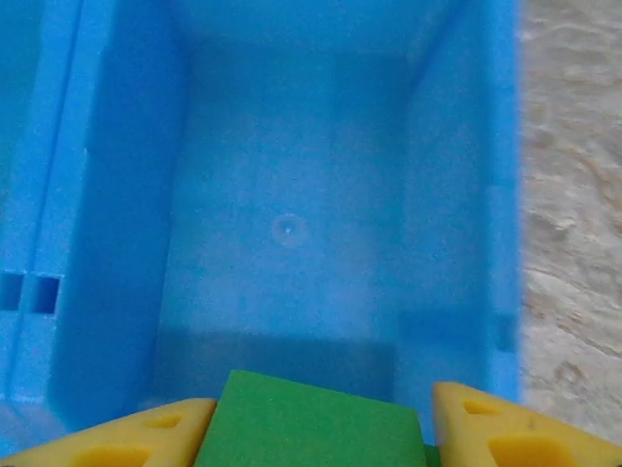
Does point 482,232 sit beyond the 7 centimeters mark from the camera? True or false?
true
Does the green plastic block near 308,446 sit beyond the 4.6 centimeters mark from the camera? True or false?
true
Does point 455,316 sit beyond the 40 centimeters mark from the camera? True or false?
false
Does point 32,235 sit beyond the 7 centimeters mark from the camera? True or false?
true
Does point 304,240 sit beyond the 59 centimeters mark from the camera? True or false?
false
